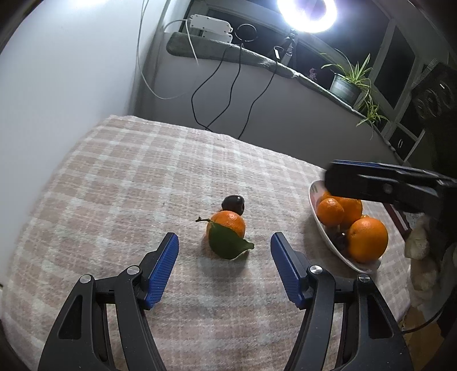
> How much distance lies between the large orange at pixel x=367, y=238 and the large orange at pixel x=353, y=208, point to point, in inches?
2.1 inches
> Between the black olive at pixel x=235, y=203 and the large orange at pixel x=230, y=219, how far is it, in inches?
1.5 inches
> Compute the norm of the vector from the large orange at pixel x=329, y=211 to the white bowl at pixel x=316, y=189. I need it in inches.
3.0 inches
